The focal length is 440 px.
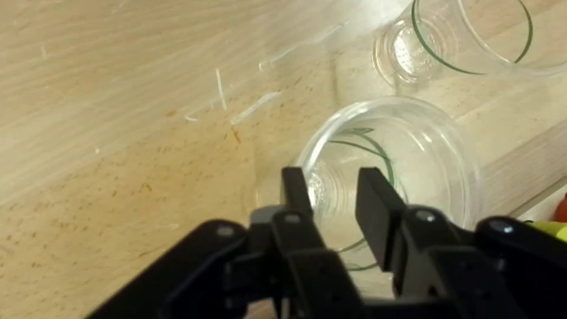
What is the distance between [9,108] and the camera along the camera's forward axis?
259 millimetres

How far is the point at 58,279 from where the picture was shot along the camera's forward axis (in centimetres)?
25.2

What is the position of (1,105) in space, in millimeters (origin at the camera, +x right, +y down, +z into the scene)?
(-168, -33, 258)

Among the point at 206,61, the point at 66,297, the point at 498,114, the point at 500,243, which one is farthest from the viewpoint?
the point at 498,114

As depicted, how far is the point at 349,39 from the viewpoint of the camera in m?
0.313

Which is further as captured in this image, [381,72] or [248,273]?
[381,72]

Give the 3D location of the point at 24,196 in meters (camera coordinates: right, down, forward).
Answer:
(-0.154, 0.022, 0.254)

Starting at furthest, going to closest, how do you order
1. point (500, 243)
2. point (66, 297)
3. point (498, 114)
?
point (498, 114) → point (66, 297) → point (500, 243)

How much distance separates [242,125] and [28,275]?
15.7cm

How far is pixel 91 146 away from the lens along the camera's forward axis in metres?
0.266

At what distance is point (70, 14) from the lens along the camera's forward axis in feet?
0.897

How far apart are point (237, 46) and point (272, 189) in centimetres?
9.8

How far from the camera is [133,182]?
10.57 inches

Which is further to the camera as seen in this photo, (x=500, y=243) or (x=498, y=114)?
(x=498, y=114)

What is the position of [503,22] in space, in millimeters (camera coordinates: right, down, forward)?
(166, -103, 345)

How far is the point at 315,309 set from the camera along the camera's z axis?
0.263ft

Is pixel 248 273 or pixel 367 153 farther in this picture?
pixel 367 153

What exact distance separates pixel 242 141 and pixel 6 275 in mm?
161

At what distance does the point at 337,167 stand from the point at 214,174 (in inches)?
3.28

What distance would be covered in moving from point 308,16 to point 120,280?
0.698 feet

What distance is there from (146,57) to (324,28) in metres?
0.122

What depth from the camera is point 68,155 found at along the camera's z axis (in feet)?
0.861

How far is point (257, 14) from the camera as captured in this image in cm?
30.0
